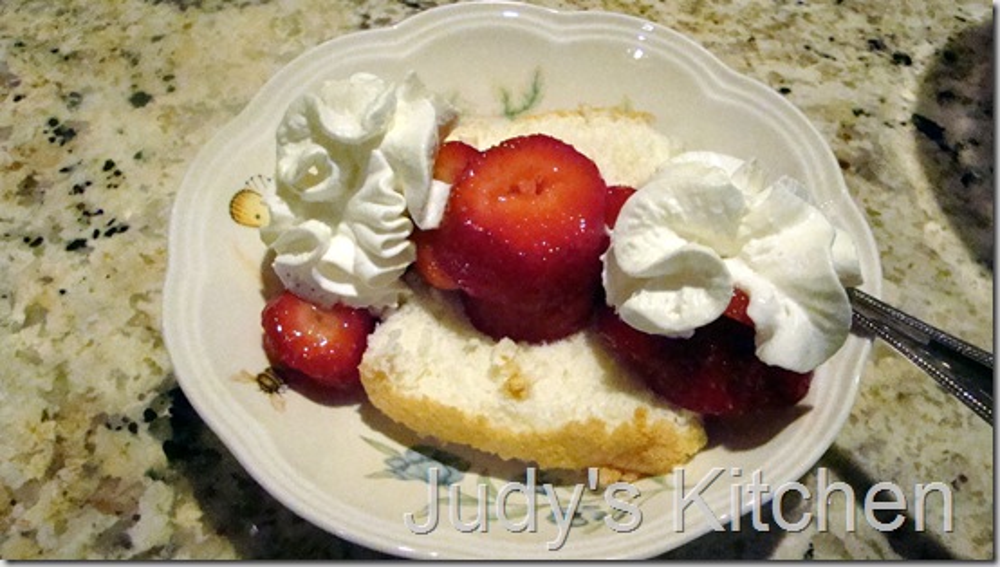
longest extent of the strawberry @ [704, 367]: 0.05m
the dessert on plate real-world length: 0.13m
the white whipped cream swirl @ [730, 251] span across: 0.05m
width of the slice of cake @ [524, 376] in scene: 0.08m
